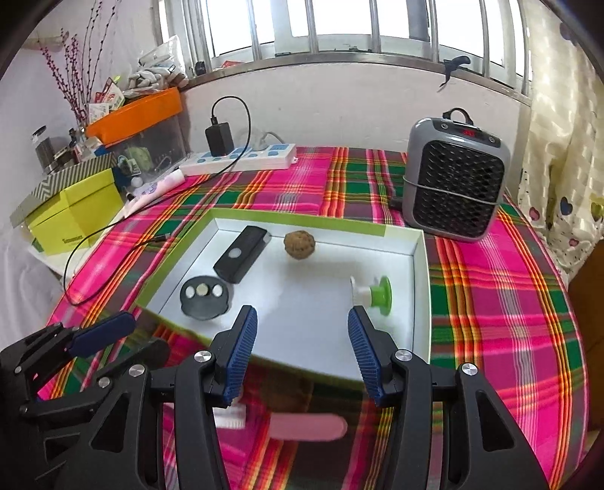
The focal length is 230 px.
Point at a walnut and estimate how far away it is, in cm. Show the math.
Location: (299, 244)
Endpoints: (284, 249), (315, 241)
Apparent size = √((315 - 284)² + (249 - 241)²) = 32 px
True size ≈ 3.1 cm
Distance = focal length · true size / apparent size = 230 · 3.1 / 32 = 22.3 cm
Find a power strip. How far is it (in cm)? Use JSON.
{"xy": [245, 161], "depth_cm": 40.0}
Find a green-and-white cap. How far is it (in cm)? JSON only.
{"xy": [373, 296], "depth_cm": 16.8}
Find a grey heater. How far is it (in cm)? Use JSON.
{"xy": [455, 181], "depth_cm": 18.4}
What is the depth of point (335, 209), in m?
0.291
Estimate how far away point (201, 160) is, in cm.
42.7
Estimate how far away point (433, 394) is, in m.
0.061
